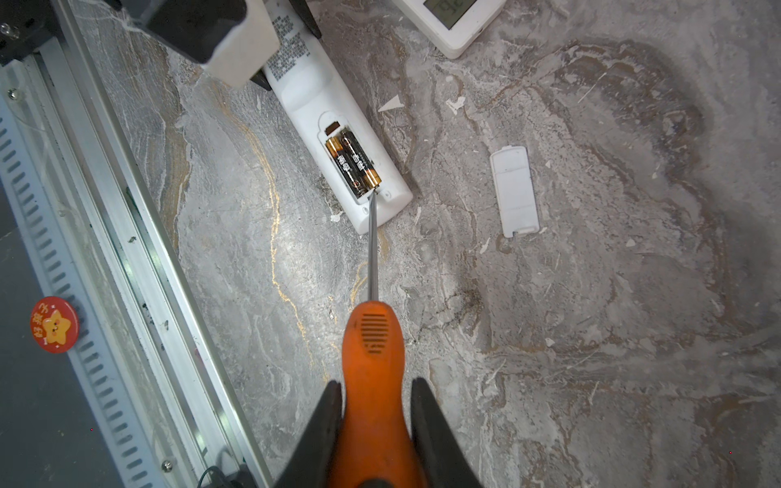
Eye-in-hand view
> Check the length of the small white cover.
~2.4 in
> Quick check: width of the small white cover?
~1.0 in
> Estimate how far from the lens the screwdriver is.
~2.6 in
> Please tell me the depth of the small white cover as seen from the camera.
~7.9 in
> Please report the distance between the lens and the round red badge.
~9.7 in
